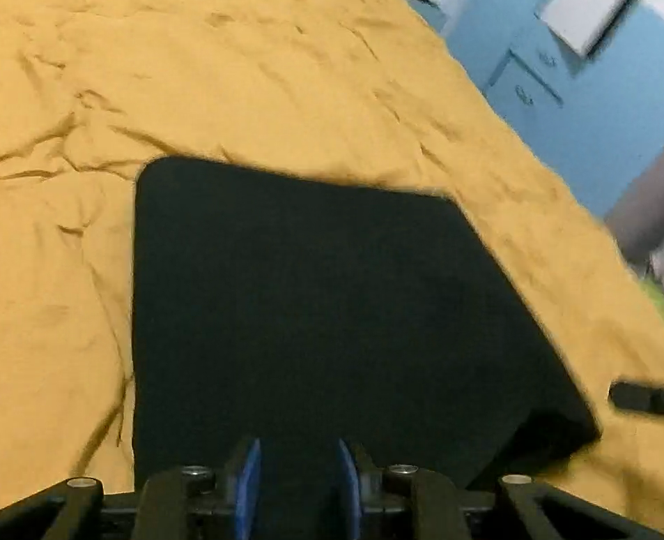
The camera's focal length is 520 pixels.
### What's the camera's distance to the point at (x=223, y=134) (m)? A rough figure will do. Format: JSON
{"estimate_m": 0.39}

### What's the camera depth reading for the point at (x=319, y=251) (m)? A rough figure will do. Format: JSON
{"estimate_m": 0.28}

### What is the distance between the camera and the point at (x=229, y=533) (m)? A rough figure will do. Format: JSON
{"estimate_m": 0.09}

